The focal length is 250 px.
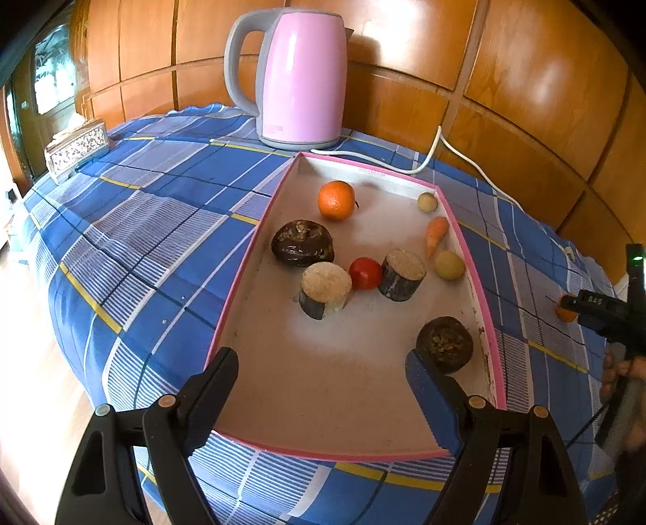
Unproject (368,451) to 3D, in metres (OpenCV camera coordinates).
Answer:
(0.028, 0.101, 0.120)

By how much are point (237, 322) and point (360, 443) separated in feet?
0.361

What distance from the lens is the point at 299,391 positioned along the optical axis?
5.49 inches

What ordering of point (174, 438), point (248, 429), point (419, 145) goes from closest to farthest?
1. point (174, 438)
2. point (248, 429)
3. point (419, 145)

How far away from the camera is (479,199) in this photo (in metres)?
0.362

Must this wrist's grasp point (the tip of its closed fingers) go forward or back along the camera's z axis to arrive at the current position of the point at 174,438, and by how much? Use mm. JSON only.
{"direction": "back", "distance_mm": 80}

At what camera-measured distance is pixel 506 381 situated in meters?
0.158

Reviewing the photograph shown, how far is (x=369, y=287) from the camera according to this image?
0.597ft

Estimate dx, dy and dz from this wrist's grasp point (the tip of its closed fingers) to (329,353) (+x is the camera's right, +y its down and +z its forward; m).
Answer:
(0.006, 0.013, 0.027)

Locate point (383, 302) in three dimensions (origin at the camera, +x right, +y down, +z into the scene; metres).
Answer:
(0.049, 0.017, 0.189)

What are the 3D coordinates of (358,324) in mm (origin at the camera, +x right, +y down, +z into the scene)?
(27, 31, 174)

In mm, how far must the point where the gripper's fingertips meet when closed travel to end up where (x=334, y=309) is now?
44

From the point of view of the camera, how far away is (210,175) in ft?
0.942

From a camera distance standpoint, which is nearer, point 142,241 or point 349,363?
point 349,363

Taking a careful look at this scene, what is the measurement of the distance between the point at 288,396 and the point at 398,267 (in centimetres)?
11.7

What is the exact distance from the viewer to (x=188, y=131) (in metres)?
0.407

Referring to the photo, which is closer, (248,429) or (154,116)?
(248,429)

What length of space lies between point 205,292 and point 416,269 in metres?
0.162

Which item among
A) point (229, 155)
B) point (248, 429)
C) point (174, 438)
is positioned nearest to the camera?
point (174, 438)

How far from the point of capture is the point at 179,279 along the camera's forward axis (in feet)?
0.583

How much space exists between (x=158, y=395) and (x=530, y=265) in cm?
46.3

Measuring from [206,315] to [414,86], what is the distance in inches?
20.49

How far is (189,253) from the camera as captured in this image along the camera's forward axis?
0.196 m

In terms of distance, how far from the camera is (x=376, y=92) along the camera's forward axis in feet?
1.270

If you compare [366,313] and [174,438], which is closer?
[174,438]

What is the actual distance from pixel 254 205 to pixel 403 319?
18.6 cm

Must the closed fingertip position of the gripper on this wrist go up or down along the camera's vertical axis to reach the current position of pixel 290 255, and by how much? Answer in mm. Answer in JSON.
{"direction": "up", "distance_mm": 53}
